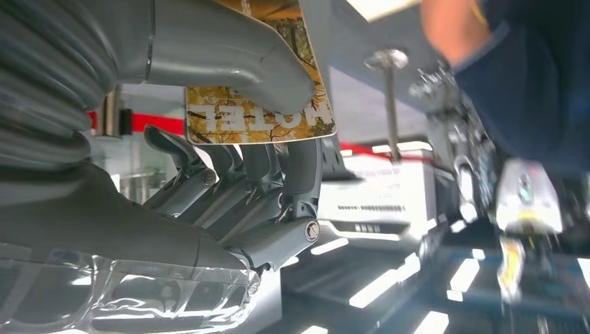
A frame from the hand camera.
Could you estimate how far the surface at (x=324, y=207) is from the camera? 509.9 centimetres
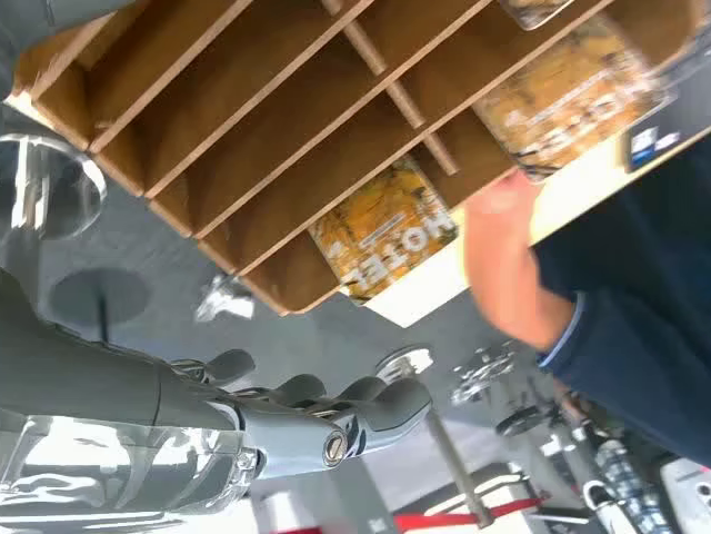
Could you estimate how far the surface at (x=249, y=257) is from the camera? 18.5 centimetres
